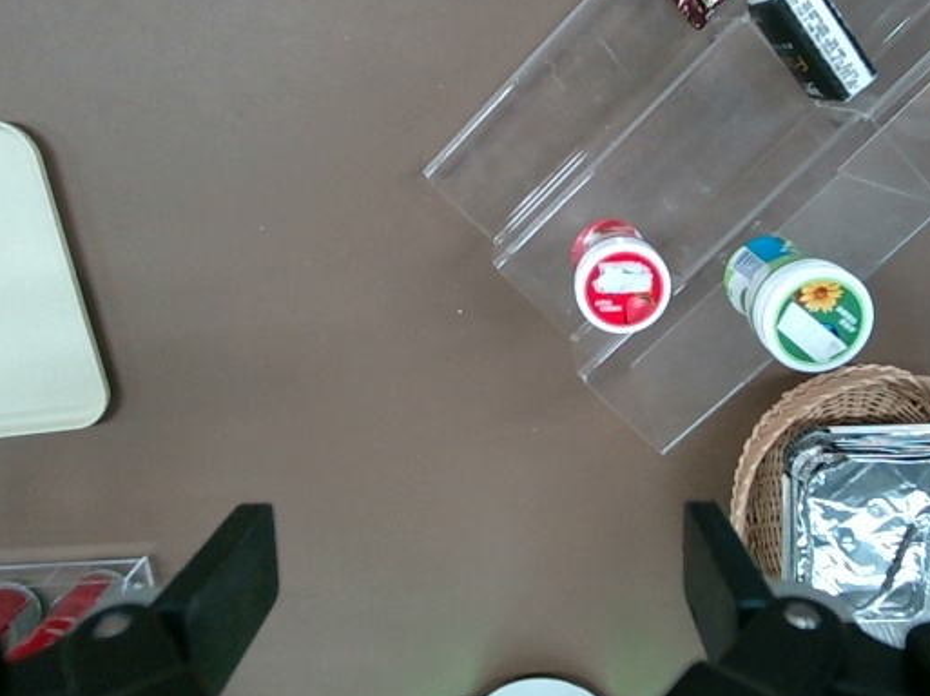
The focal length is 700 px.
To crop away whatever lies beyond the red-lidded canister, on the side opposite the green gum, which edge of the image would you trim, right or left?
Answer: left
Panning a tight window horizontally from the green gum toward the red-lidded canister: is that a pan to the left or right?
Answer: left
